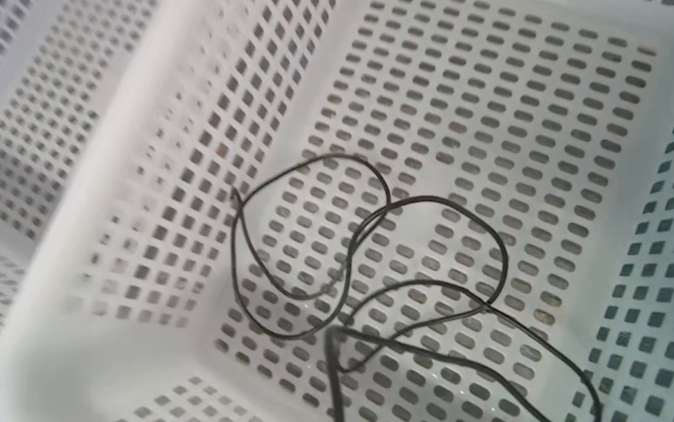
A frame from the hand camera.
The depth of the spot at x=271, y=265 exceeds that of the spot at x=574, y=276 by 3.6 centimetres.
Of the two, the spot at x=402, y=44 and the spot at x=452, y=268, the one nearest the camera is the spot at x=452, y=268.
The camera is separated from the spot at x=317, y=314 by 25.4 centimetres.
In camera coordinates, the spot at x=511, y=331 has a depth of 23.1 centimetres.
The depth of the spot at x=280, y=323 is 25.8 centimetres.
